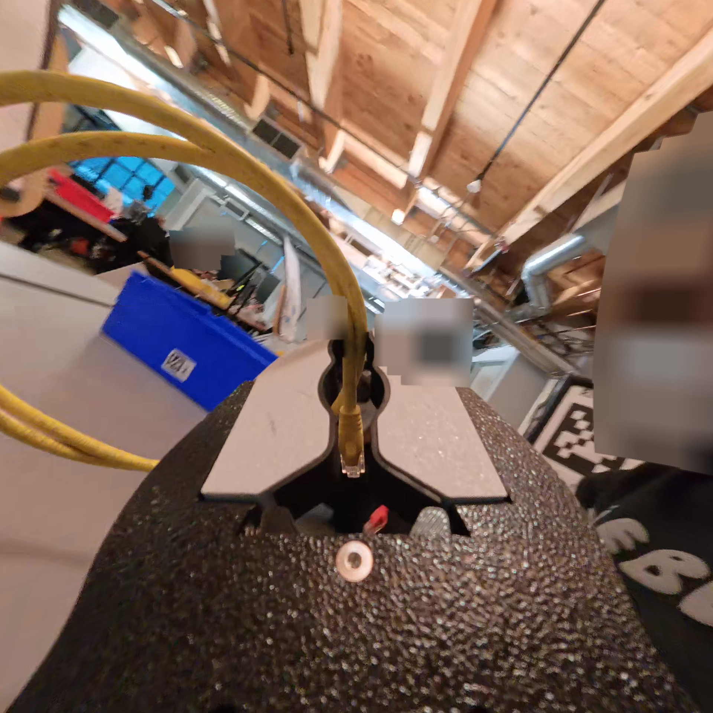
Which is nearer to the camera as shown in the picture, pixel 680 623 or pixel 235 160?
pixel 235 160

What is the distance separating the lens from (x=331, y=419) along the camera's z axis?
0.255 feet

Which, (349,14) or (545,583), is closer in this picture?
(545,583)

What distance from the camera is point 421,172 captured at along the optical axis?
3256 mm

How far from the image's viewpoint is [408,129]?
10.600 feet

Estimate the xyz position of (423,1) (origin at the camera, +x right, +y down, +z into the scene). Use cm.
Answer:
(48.7, -259.4, 218.7)

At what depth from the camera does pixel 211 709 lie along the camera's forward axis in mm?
36

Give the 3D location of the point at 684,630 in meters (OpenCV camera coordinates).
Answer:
(0.233, 0.195, 0.213)

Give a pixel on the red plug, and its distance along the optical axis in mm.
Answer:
[377, 515], 311 mm

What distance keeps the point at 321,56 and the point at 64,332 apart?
3568 mm

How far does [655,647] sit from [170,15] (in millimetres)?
6134

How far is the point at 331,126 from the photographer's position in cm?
358.0

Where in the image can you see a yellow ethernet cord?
(270,185)

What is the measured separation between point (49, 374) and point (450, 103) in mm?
3257

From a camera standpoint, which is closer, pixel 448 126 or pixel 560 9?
pixel 560 9

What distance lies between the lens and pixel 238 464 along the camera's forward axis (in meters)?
0.068

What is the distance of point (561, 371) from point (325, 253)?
4.369 metres

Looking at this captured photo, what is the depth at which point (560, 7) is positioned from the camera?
181.6 centimetres

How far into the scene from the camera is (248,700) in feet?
0.120

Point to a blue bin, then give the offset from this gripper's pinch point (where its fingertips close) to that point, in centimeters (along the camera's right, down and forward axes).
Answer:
(185, 339), offset (-23.8, -1.3, 27.2)
